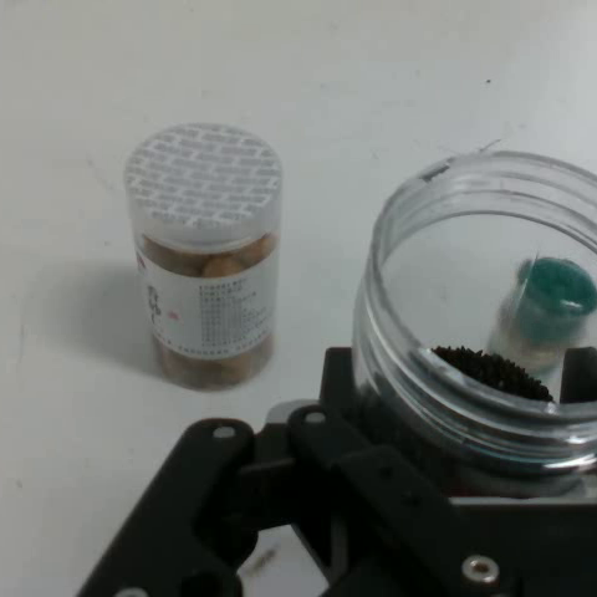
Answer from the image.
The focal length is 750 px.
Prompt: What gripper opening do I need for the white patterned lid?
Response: 6.1 centimeters or so.

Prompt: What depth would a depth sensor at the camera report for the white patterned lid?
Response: Close to 30.7 centimeters.

